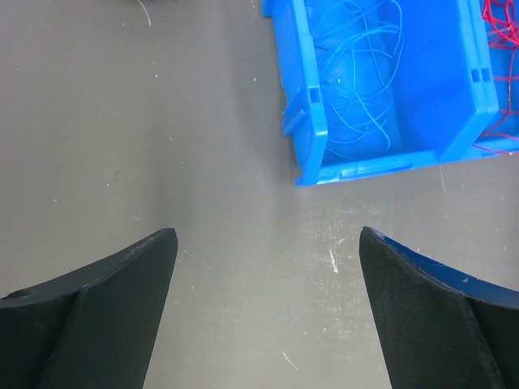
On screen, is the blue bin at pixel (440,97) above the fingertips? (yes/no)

Yes

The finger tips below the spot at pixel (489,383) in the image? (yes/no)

No

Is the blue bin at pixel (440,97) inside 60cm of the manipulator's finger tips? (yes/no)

Yes

